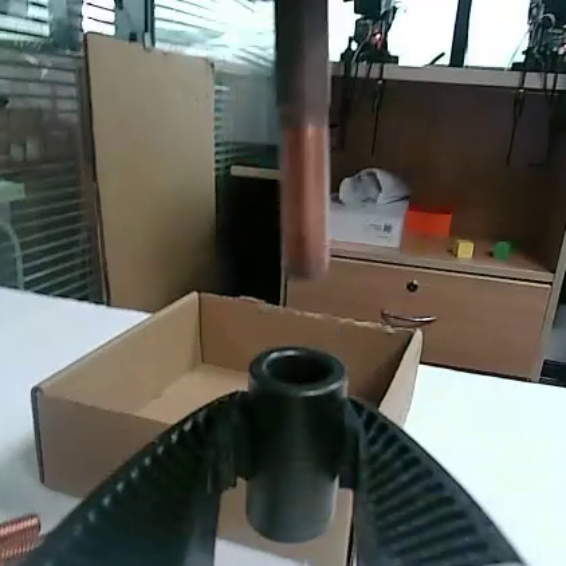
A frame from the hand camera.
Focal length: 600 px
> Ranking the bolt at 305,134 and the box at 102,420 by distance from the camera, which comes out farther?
box
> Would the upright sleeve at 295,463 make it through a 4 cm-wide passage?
yes
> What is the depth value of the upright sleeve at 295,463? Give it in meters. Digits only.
0.122
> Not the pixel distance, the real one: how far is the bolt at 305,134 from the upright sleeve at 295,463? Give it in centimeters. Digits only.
6.4
